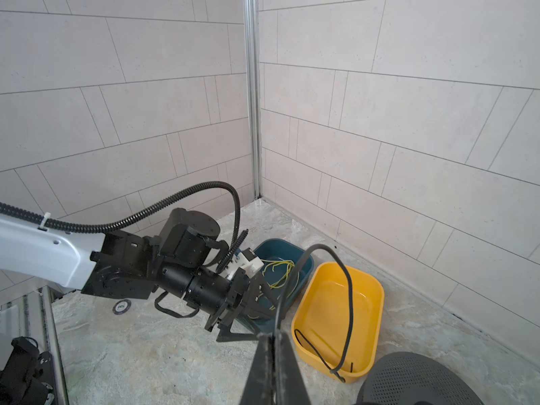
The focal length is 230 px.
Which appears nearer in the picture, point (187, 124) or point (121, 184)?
point (121, 184)

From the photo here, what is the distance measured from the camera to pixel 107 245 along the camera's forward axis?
0.924ft

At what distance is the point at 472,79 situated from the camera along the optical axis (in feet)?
1.362

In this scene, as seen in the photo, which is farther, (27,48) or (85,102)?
(85,102)

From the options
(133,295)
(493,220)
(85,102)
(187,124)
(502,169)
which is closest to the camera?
(133,295)

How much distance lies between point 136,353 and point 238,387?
234 mm

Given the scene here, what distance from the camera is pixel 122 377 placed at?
439 millimetres

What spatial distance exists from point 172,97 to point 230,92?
0.192 metres

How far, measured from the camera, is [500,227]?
44.5 cm

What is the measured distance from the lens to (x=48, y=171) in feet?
1.813

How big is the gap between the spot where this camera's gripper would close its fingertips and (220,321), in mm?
287

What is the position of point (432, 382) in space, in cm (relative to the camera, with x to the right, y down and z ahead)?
(28.3, 29.2, 37.0)

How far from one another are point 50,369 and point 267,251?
1.695 feet

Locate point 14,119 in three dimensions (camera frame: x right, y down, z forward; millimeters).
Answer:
(-528, -160, 493)

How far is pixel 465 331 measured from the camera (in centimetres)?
50.5

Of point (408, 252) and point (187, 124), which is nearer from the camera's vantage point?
point (408, 252)

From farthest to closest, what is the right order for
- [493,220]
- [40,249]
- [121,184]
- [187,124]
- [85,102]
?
[187,124] → [121,184] → [85,102] → [493,220] → [40,249]

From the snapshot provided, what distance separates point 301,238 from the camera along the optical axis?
0.766 m

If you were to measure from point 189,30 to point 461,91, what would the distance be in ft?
2.173

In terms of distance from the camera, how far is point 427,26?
0.441m

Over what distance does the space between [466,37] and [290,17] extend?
1.390ft

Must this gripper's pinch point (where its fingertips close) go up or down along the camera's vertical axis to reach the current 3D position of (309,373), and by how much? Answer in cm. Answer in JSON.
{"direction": "down", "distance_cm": 26.9}

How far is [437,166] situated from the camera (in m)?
0.495

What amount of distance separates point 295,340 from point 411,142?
0.474 meters

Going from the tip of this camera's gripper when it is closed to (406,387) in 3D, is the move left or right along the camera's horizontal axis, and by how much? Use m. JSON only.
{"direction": "right", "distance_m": 0.233}

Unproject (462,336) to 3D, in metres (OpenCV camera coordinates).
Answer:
(0.444, 0.288, 0.496)

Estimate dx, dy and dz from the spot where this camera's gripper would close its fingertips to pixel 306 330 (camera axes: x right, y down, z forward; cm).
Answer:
(8.5, 22.2, 41.7)
